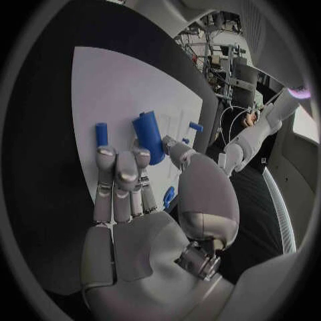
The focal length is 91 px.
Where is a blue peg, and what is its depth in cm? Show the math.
Pixel: (149, 137)
Edge pixels: (138, 141), (160, 135)
Apparent size = √((160 - 138)² + (141 - 135)²) = 23 px
True size ≈ 3.2 cm
Distance from the camera = focal length · true size / apparent size = 91 · 3.2 / 23 = 12.7 cm
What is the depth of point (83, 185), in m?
0.11
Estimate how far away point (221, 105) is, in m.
1.09
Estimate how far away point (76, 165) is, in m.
0.09
